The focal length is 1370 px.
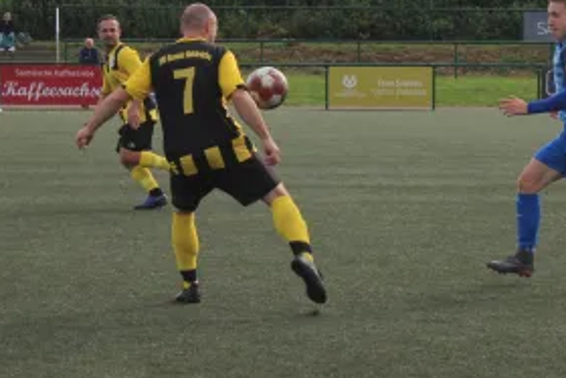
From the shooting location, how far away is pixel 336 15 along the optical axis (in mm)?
49760

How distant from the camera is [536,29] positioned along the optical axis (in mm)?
45908

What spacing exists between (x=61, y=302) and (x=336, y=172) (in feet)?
28.9

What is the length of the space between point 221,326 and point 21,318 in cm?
116

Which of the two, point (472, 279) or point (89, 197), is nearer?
point (472, 279)

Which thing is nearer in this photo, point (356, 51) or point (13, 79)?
point (13, 79)

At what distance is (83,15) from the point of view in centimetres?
4887

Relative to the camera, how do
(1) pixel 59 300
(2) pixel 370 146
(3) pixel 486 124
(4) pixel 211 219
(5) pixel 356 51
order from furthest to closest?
(5) pixel 356 51
(3) pixel 486 124
(2) pixel 370 146
(4) pixel 211 219
(1) pixel 59 300

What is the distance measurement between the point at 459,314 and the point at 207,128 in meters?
1.76

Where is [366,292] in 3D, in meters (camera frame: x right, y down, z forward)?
(0.51, 0.63, 8.38)

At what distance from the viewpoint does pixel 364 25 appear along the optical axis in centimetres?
4954

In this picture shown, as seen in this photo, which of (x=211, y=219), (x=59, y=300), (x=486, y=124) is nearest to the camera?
(x=59, y=300)

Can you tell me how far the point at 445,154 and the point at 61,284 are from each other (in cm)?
1151

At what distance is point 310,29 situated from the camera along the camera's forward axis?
163ft

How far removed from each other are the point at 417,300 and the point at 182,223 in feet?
4.78

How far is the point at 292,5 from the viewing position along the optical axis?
57202 mm

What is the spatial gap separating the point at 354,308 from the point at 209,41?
1.74 meters

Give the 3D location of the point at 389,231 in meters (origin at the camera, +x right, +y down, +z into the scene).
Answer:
(0.87, 0.35, 11.22)

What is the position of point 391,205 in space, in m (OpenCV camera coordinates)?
(1.04, 0.16, 13.16)

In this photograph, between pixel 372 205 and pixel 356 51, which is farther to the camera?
pixel 356 51

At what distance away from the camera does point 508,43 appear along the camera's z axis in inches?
1803

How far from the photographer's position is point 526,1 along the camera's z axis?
5651 cm

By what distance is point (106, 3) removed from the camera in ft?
171
